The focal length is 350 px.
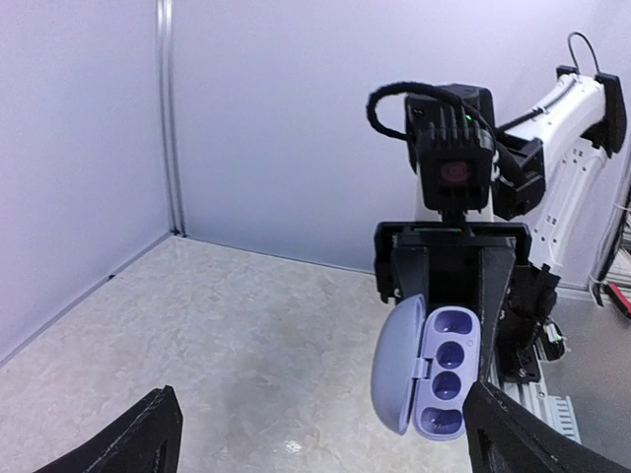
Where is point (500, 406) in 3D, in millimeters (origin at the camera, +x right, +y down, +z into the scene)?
(49, 46, 77)

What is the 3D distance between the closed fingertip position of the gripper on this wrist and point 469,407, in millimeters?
49

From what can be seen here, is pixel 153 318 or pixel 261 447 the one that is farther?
pixel 153 318

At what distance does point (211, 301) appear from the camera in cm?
58.3

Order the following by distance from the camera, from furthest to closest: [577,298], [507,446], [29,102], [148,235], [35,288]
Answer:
[148,235] > [577,298] > [35,288] > [29,102] > [507,446]

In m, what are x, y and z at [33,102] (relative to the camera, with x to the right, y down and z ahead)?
(-0.467, -0.221, 0.409)

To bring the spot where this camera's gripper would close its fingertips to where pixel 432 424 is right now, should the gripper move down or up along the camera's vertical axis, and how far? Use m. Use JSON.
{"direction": "down", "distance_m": 0.030}

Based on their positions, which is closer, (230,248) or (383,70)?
(383,70)

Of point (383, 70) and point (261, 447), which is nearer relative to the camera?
point (261, 447)

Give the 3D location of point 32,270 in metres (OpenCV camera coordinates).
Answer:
(-0.496, 0.058, 0.464)

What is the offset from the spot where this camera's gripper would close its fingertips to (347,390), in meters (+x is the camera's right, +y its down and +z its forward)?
(0.039, 0.150, 0.329)

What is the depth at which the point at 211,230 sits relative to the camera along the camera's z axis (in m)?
0.859

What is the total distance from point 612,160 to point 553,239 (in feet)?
1.076

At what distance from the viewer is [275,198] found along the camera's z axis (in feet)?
2.509

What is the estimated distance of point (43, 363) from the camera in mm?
398

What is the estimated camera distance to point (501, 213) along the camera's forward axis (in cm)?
26.9

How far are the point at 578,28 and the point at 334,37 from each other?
1.552 feet

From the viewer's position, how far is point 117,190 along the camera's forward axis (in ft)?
2.145

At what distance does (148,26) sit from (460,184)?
77.3cm

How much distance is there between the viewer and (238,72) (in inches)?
26.28

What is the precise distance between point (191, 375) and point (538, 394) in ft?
1.604

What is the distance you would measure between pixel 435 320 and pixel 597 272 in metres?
0.711

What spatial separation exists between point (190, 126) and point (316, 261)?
0.434 m

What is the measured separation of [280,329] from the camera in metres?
0.528

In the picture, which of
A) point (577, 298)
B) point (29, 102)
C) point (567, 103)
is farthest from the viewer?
point (577, 298)

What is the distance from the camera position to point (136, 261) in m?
0.685

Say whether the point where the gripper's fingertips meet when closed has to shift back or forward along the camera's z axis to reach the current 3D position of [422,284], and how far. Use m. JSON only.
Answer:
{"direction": "forward", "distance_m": 0.082}
